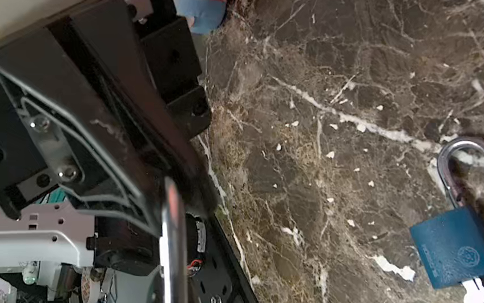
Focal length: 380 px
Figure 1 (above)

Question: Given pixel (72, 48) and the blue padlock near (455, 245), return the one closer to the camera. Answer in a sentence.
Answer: It's pixel (72, 48).

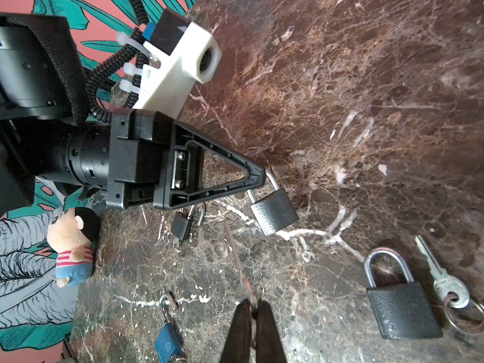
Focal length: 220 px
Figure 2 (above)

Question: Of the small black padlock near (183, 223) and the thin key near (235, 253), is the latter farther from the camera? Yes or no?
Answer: no

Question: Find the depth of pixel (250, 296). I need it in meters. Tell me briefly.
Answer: Roughly 0.22 metres.

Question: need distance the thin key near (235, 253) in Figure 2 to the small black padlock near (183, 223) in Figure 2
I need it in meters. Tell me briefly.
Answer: Around 0.10 metres.

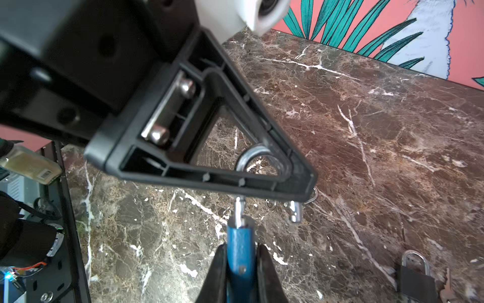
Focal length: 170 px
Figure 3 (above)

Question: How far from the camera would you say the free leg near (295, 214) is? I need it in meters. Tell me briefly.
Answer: About 0.08 metres.

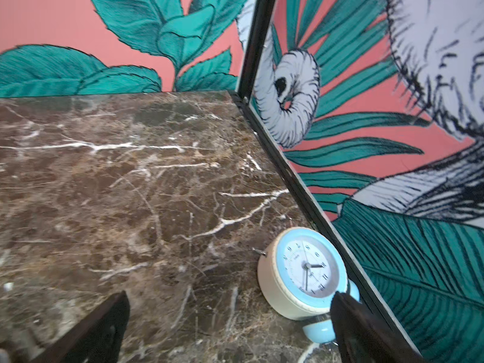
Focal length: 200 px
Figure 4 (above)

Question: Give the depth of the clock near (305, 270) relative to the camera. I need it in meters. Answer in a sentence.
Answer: The depth is 0.21 metres.

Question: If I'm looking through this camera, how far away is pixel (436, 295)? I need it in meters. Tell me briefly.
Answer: 0.25 metres.

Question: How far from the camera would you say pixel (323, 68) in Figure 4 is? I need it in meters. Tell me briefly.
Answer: 0.35 metres, roughly.

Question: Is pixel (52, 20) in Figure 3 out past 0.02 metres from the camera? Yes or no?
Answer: yes

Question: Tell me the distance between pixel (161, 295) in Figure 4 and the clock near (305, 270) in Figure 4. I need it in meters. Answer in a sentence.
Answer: It's about 0.15 metres.

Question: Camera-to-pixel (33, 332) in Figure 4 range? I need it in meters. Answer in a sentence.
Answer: The camera is 0.17 metres from pixel (33, 332) in Figure 4.

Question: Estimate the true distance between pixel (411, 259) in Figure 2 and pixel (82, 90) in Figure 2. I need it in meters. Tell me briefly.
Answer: Estimated: 0.26 metres.

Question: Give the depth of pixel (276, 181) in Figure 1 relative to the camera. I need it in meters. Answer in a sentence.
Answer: Pixel (276, 181) in Figure 1 sits about 0.41 metres away.

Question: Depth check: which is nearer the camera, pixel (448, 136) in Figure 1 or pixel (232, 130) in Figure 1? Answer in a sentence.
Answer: Pixel (448, 136) in Figure 1 is closest.

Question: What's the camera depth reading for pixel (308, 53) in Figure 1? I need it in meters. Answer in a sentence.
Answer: Pixel (308, 53) in Figure 1 sits about 0.38 metres away.

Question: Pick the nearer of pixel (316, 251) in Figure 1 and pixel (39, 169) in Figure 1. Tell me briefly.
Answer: Pixel (39, 169) in Figure 1, it seems.

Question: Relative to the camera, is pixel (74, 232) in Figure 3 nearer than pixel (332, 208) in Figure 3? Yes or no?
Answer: no

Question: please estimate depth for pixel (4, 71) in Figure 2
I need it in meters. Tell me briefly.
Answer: About 0.15 metres.

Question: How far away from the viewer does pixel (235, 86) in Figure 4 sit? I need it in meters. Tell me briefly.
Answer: Close to 0.55 metres.

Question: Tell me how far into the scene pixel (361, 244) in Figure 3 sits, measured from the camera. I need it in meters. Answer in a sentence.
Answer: The depth is 0.23 metres.

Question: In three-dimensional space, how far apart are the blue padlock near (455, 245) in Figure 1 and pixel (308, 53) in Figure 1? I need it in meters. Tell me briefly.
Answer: Close to 0.20 metres.

